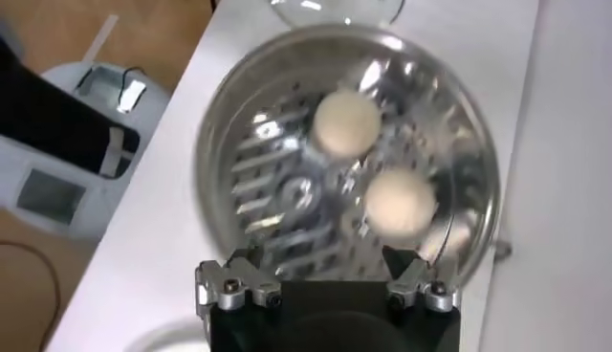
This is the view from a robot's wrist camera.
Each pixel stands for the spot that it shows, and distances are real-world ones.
- d(the spot at (82,329), the spot at (25,287)): 947 mm.
- the spot at (414,270) camera depth: 172 mm.
- dist the spot at (414,270) to the spot at (245,157): 242 mm.
- lens-to-spot at (82,329) distance: 429 mm.
- the spot at (482,335) camera range: 483 mm.
- farther item, the spot at (58,179) vs the spot at (25,287): The spot at (25,287).
- camera range to the spot at (245,157): 361 mm.
- viewer distance to the spot at (46,322): 1062 mm.
